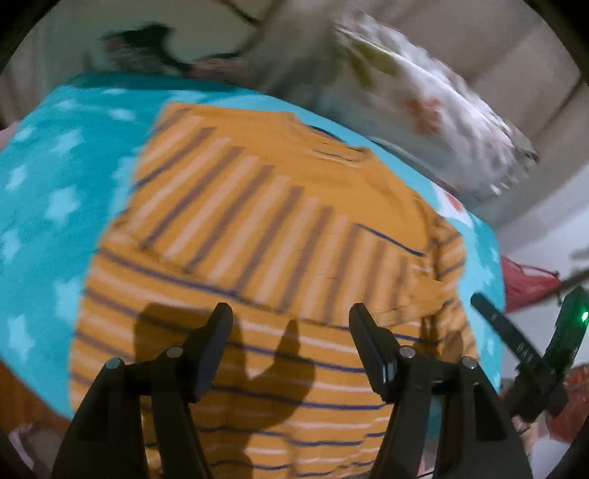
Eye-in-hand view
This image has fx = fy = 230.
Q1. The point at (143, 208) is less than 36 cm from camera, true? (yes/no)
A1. yes

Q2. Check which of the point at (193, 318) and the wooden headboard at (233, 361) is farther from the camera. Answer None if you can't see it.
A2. None

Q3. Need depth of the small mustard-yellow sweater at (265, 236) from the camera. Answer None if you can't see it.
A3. about 20.0 cm

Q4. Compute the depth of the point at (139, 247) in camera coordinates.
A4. about 16.7 cm

